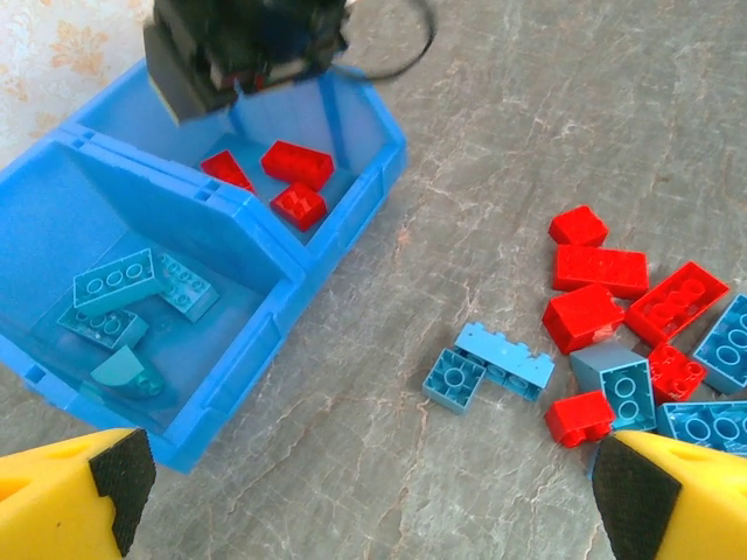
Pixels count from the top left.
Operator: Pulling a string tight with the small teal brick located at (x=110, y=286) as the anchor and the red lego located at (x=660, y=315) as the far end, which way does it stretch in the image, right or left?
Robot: Right.
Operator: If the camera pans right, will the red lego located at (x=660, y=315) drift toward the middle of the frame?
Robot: Yes.
